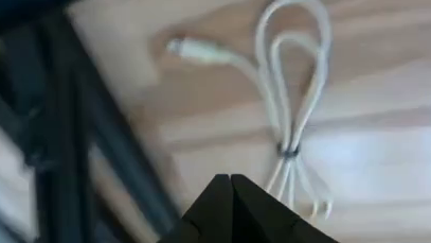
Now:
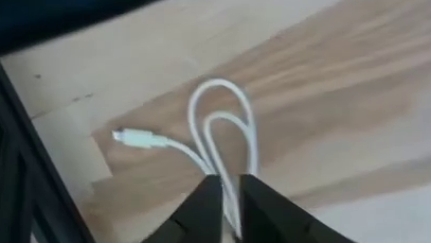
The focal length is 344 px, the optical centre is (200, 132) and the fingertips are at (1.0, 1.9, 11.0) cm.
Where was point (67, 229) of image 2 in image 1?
[115, 129]
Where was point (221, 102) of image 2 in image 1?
[297, 21]
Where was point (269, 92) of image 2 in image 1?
[354, 15]
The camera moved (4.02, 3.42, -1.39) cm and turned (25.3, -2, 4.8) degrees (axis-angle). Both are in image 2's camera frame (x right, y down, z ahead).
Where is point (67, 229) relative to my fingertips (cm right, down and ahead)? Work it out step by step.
Same point in image 1: (115, 129)
Lens distortion: small
With the camera's turn undone = (115, 129) rotated by (-25.3, 2, -4.8) degrees = (126, 298)
Parallax in y = 298 - 229 = 69 px
Pixels from centre = 298 - 132 = 166 px
Depth = (focal length · move down - pixels from centre · move ahead) / parallax = (344 · 3.42 - 166 · (-1.39)) / 69 = (1176.48 - (-230.74)) / 69 = 1407.22 / 69 = 20.4 cm
Right of the camera = (x - centre x) · depth / focal length = (67 - 200) · 20.4 / 344 = -7.9 cm
Down from the camera = (y - centre y) · depth / focal length = (229 - 132) · 20.4 / 344 = 5.8 cm
Offset = (right, down, depth) - fingertips = (-7.9, 5.8, 20.4) - (1.0, 1.9, 11.0) = (-8.9, 3.9, 9.4) cm
Between the fingers? no
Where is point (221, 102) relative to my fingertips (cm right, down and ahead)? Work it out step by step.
Same point in image 1: (297, 21)
Lens distortion: small
With the camera's turn undone = (297, 21) rotated by (-25.3, 2, -4.8) degrees = (302, 168)
Parallax in x = 302 - 221 = 81 px
Pixels from centre = 302 - 200 = 102 px
Depth = (focal length · move right - pixels from centre · move ahead) / parallax = (344 · 4.02 - 102 · (-1.39)) / 81 = (1382.88 - (-141.78)) / 81 = 1524.66 / 81 = 18.8 cm
Right of the camera = (x - centre x) · depth / focal length = (221 - 200) · 18.8 / 344 = 1.1 cm
Down from the camera = (y - centre y) · depth / focal length = (102 - 132) · 18.8 / 344 = -1.6 cm
Offset = (right, down, depth) - fingertips = (1.1, -1.6, 18.8) - (1.0, 1.9, 11.0) = (0.1, -3.5, 7.8) cm
Between the fingers? no
